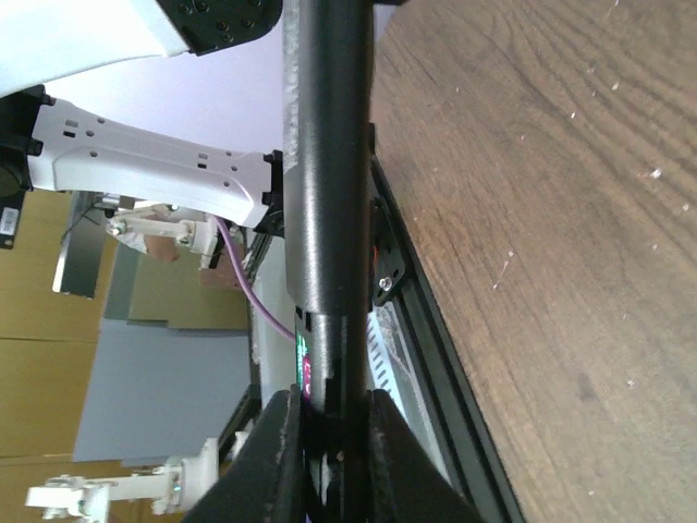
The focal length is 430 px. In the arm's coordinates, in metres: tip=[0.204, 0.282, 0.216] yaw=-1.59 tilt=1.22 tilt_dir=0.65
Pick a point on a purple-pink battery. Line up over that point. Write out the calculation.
Purple-pink battery: at (306, 365)
Where the gripper would land: right of the picture
Gap right in the picture ≈ 0.013 m, after correcting for the viewing angle (in raw pixels, the point is left of the landing spot)
Gap up in the picture ≈ 0.008 m
Picture right, in the arm's axes = (cos(yaw), sin(yaw)) = (cos(-1.59), sin(-1.59)) = (-0.019, -1.000)
Picture up, in the arm's axes = (-sin(yaw), cos(yaw)) = (1.000, -0.019)
Move = gap right · picture right + gap up · picture up = 0.013 · (-0.019, -1.000) + 0.008 · (1.000, -0.019) = (0.008, -0.013) m
Target = tip + move = (0.204, 0.282) + (0.008, -0.013) = (0.212, 0.269) m
Distance to move = √(0.008² + (-0.013)²) = 0.015 m
Lined up before the move (within 0.02 m)? 0.015 < 0.02, so yes
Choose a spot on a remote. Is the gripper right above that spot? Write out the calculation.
Remote: at (328, 163)
Where the gripper would land: right of the picture
Gap right in the picture ≈ 0.033 m, after correcting for the viewing angle (in raw pixels, the point is left of the landing spot)
Gap up in the picture ≈ 0.039 m
Picture right, in the arm's axes = (cos(yaw), sin(yaw)) = (cos(-1.59), sin(-1.59)) = (-0.019, -1.000)
Picture up, in the arm's axes = (-sin(yaw), cos(yaw)) = (1.000, -0.019)
Move = gap right · picture right + gap up · picture up = 0.033 · (-0.019, -1.000) + 0.039 · (1.000, -0.019) = (0.038, -0.034) m
Target = tip + move = (0.204, 0.282) + (0.038, -0.034) = (0.242, 0.248) m
Distance to move = √(0.038² + (-0.034)²) = 0.051 m
Lined up (within 0.02 m)? 0.051 ≥ 0.02, so no
